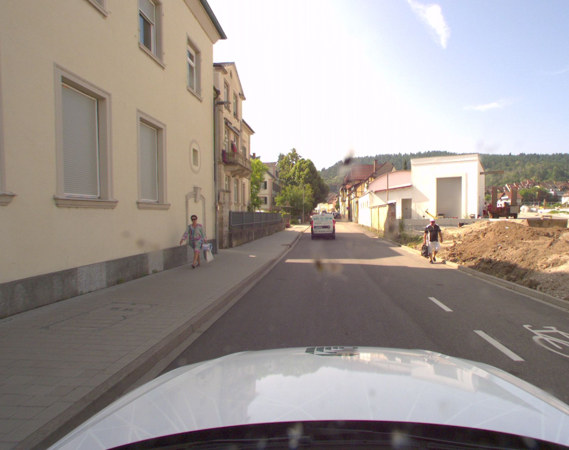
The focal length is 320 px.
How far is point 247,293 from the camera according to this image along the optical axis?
7465 mm

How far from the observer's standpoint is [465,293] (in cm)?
654

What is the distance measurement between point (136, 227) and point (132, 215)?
322 mm

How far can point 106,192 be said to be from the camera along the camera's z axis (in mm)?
7638

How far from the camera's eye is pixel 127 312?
5628mm

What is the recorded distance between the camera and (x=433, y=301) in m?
5.91

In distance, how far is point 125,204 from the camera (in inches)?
324

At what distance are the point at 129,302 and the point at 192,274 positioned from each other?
2979 mm

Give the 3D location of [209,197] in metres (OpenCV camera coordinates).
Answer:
(-2.91, -1.12, 13.58)

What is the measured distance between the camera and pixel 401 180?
141 feet

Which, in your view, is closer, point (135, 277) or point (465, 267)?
point (135, 277)

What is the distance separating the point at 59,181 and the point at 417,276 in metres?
8.37

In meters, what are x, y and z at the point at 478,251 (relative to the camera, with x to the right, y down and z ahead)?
(7.28, 0.97, 11.17)

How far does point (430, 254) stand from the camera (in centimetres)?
1149

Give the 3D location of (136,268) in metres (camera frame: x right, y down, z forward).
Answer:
(-3.60, 1.07, 8.63)

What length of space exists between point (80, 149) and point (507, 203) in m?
34.2

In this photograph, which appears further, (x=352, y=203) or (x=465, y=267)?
(x=352, y=203)

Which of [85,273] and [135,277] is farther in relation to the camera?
[135,277]

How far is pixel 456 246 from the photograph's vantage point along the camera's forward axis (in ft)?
46.3

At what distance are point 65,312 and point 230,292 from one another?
8.79ft

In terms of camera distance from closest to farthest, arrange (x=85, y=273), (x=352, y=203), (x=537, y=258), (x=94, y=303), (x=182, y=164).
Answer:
(x=94, y=303), (x=85, y=273), (x=537, y=258), (x=182, y=164), (x=352, y=203)

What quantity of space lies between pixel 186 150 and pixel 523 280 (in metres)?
10.7

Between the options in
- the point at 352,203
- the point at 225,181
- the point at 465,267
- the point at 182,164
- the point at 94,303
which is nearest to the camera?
the point at 94,303
